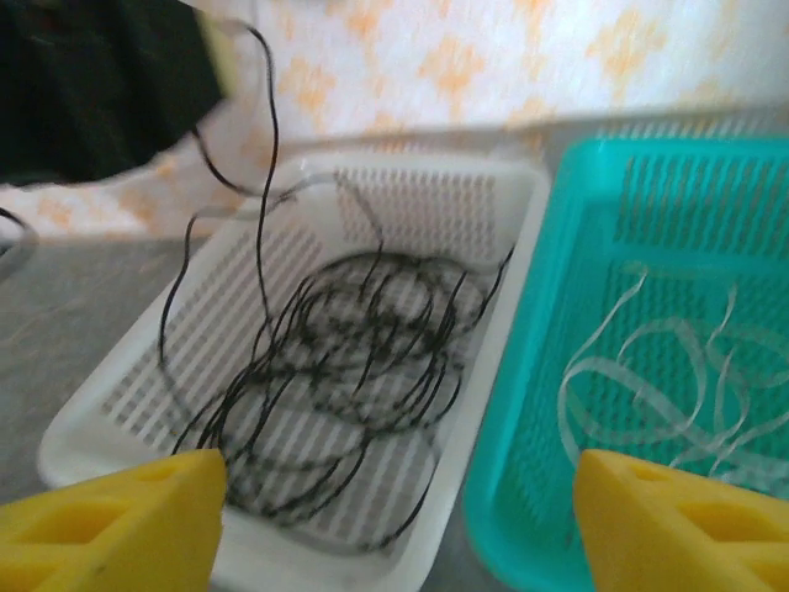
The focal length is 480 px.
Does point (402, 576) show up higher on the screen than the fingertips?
Nope.
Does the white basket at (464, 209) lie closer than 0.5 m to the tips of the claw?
yep
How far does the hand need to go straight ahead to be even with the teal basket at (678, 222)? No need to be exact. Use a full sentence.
Moving straight along its axis, the tool tip reaches the level of the teal basket at (678, 222) after 0.33 m.
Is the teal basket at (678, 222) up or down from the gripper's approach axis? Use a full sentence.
For pointing at the teal basket at (678, 222), the required vertical shift in gripper coordinates is down.
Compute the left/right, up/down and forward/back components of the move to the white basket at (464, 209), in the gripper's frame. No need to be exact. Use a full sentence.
Using the gripper's own axes, the move from the fingertips to the white basket at (464, 209) is 0.06 m to the right, 0.05 m down and 0.36 m forward.
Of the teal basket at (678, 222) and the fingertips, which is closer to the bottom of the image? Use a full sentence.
The fingertips are closer to the bottom edge than the teal basket at (678, 222).
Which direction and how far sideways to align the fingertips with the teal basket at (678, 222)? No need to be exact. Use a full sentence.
The side offset from the fingertips to the teal basket at (678, 222) works out to 0.24 m to the right.
